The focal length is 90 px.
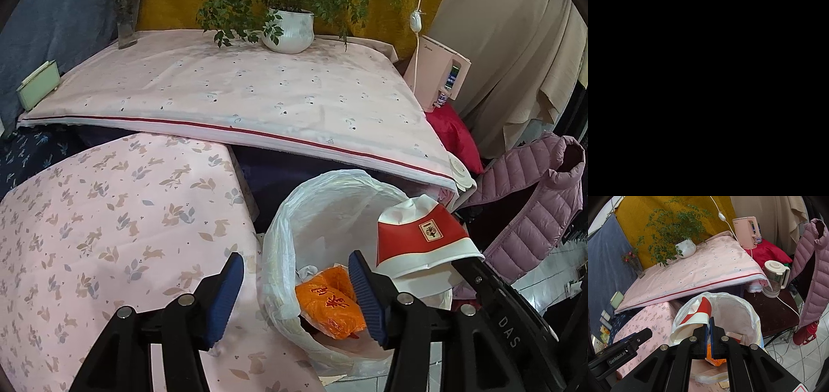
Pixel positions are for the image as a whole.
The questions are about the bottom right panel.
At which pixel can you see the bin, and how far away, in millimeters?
[738,301], 252 millimeters

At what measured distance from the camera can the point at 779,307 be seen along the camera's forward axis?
0.457 m

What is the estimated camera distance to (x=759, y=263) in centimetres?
53.5

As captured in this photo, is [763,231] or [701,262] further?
[763,231]

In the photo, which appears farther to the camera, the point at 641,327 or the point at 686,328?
the point at 641,327

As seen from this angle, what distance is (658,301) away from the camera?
16.36 inches

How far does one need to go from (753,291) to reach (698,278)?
22.5 centimetres

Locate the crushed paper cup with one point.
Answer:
(693, 316)

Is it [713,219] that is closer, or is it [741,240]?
[741,240]

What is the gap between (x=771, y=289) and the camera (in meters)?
0.505

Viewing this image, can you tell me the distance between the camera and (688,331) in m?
0.122

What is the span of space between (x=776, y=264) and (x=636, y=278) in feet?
5.194

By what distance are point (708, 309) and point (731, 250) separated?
1.593ft

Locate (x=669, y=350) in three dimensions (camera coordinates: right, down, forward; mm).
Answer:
(-33, 45, 64)

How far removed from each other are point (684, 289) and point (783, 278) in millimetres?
599

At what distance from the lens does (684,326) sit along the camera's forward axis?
113 millimetres

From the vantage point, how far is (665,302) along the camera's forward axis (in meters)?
0.413

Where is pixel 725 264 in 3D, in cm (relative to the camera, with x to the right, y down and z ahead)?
(7.3, -14.7, 39.4)

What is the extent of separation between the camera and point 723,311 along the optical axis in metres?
0.337
